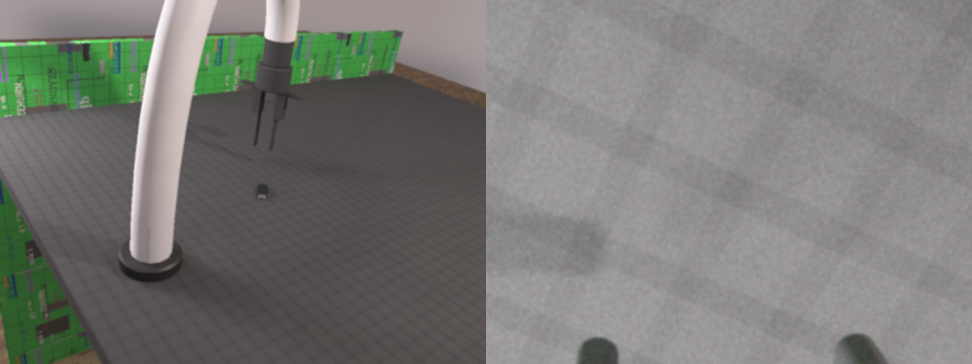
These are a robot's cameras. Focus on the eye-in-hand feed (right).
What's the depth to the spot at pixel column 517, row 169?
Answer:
0.114 metres
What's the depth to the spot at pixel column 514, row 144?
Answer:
0.112 metres
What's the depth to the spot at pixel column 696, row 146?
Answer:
0.117 metres
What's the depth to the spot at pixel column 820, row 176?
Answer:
0.123 metres
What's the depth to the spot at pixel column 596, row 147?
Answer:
0.115 metres
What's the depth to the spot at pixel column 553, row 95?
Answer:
0.110 metres
